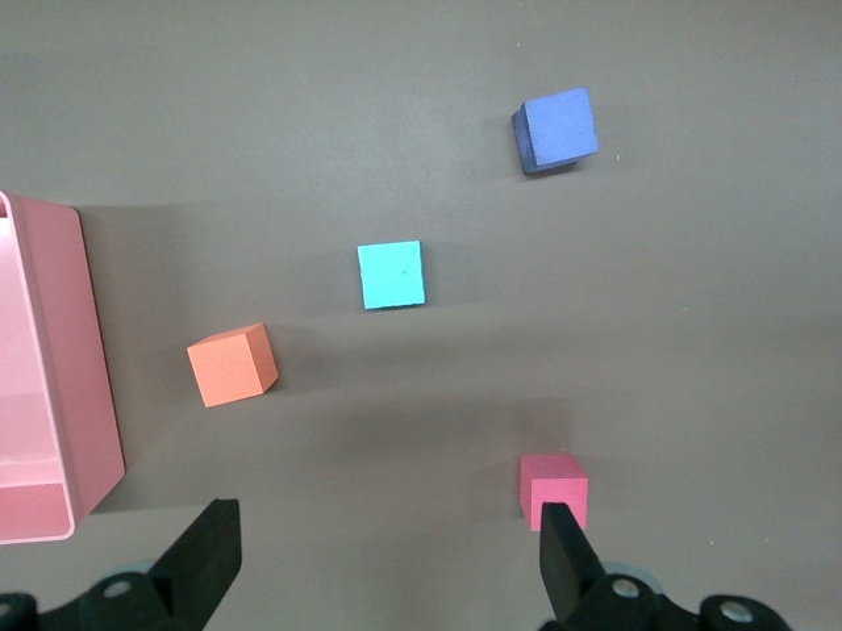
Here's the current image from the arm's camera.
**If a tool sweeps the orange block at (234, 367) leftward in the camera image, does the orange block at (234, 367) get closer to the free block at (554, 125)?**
No

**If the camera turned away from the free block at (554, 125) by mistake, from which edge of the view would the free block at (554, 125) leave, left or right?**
Right

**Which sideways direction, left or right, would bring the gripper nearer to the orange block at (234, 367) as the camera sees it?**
Left

